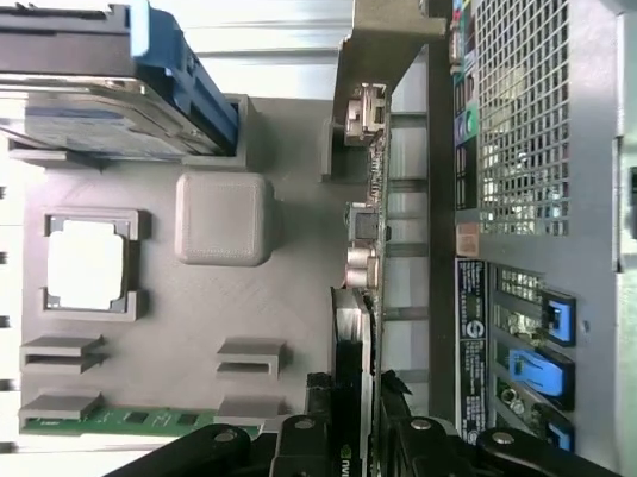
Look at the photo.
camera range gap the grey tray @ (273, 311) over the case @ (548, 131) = 12.6 cm
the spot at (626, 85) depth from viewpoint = 11.6 cm
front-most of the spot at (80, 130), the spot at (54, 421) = the spot at (80, 130)
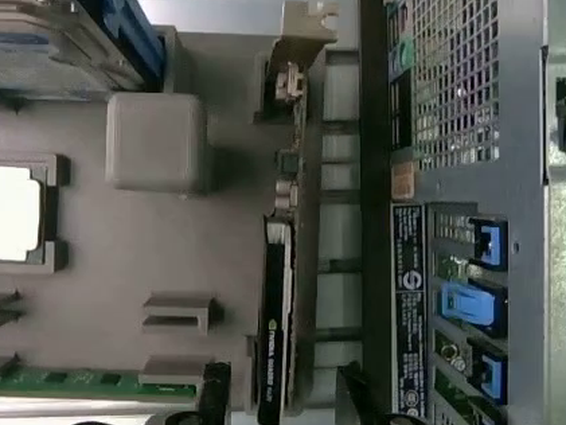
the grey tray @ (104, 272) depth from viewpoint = 29.2 cm
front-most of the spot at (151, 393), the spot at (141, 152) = the spot at (141, 152)
